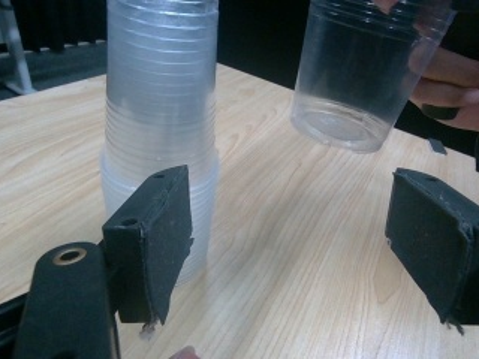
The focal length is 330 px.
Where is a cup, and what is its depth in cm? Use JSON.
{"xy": [368, 47], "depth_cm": 13.4}
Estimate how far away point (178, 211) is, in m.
0.092
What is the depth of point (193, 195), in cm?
19.0
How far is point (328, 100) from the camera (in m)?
0.152
